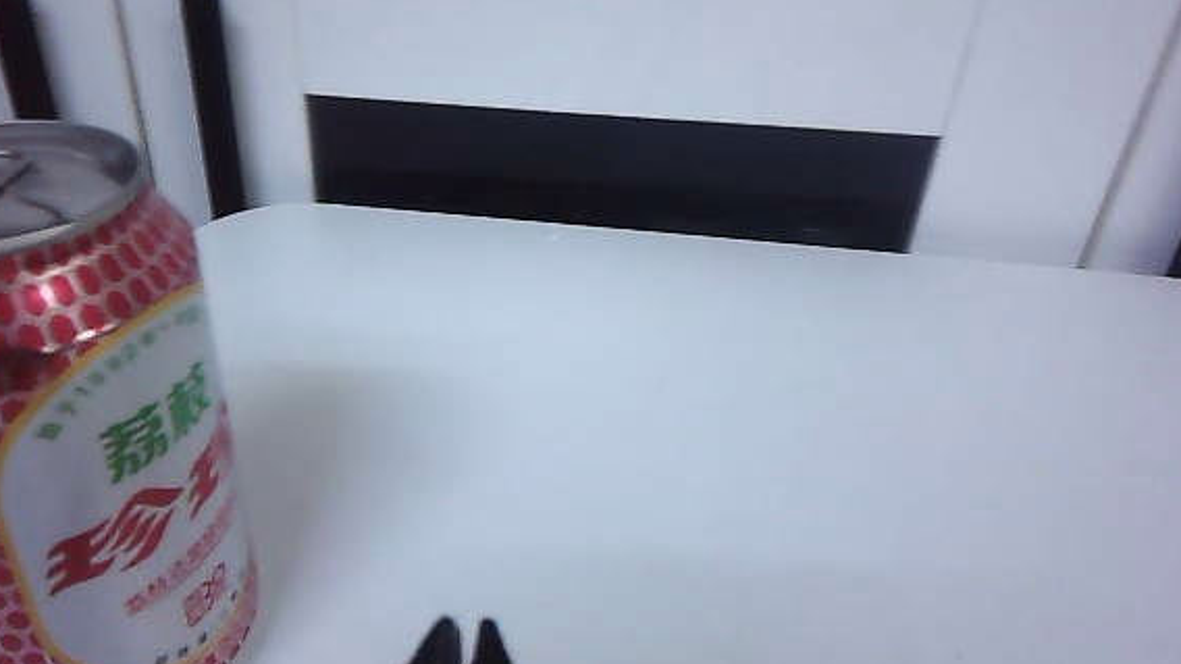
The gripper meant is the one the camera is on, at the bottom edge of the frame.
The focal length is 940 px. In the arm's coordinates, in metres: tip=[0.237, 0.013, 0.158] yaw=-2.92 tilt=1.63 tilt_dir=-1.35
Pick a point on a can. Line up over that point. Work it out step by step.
Can: at (61, 444)
Where the gripper would land: below the picture
Offset right in the picture ~ -0.069 m
Offset up in the picture ~ 0.050 m
Picture right, in the arm's axes = (cos(yaw), sin(yaw)) = (cos(-2.92), sin(-2.92)) = (-0.976, -0.220)
Picture up, in the arm's axes = (-sin(yaw), cos(yaw)) = (0.220, -0.976)
Move = offset right * picture right + offset up * picture up = -0.069 * (-0.976, -0.220) + 0.050 * (0.220, -0.976) = (0.078, -0.034) m
Target = tip + move = (0.237, 0.013) + (0.078, -0.034) = (0.315, -0.021) m
Length of the move = sqrt(0.078**2 + (-0.034)**2) = 0.085 m
Lined up to begin with (within 0.02 m)? 0.085 >= 0.02, so no
